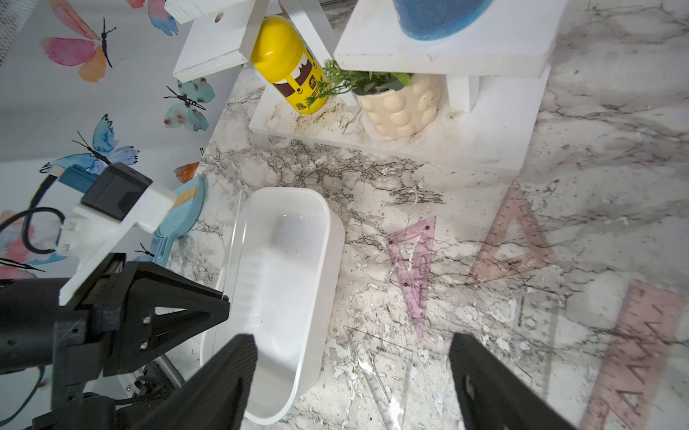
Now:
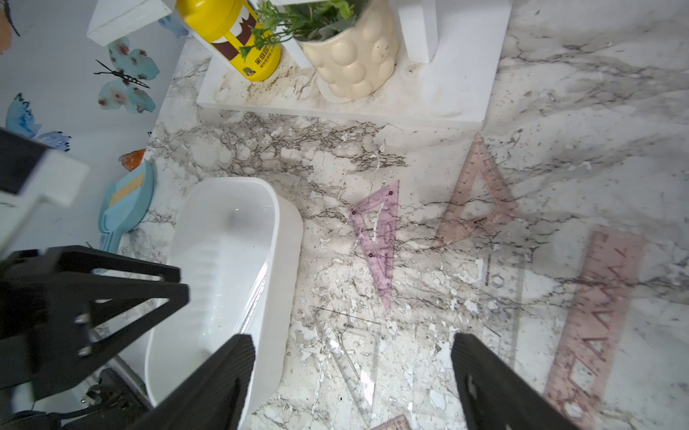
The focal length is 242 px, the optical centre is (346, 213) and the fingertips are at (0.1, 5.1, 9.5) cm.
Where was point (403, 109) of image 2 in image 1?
[442, 151]
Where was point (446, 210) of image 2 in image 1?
[481, 250]
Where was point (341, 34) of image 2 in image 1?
[394, 91]
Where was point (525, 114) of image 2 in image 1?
[562, 166]
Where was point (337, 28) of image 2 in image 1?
[392, 86]
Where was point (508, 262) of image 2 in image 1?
[541, 305]
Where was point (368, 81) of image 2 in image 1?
[411, 125]
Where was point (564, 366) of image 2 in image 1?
[597, 416]
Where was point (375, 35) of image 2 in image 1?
[423, 89]
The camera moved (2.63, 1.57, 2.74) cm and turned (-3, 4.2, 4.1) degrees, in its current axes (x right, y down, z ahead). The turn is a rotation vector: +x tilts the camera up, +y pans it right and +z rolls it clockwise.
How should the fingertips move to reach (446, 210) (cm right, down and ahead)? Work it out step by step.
Same point in image 1: (481, 250)
Lens distortion: small, but non-square pixels can throw off triangulation
Depth ~ 24.0 cm
Right of the camera = (x - centre x) * depth / focal length = (446 - 346) * 24.0 / 242 = 9.9 cm
Down from the camera = (y - centre y) * depth / focal length = (210 - 213) * 24.0 / 242 = -0.3 cm
From the fingertips = (right, down, depth) - fingertips = (9.9, -0.3, 24.0) - (0.1, 5.1, 9.5) = (9.8, -5.4, 14.5) cm
Would closing now pinch that exact spot? no
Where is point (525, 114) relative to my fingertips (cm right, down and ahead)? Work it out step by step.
Same point in image 1: (562, 166)
Lens distortion: small, but non-square pixels can throw off triangulation
Depth ~ 23.0 cm
Right of the camera ~ 17.1 cm
Down from the camera ~ -8.8 cm
From the fingertips = (right, down, depth) - fingertips = (17.1, -8.8, 23.0) - (0.1, 5.1, 9.5) = (17.0, -13.9, 13.5) cm
Would closing now pinch that exact spot? no
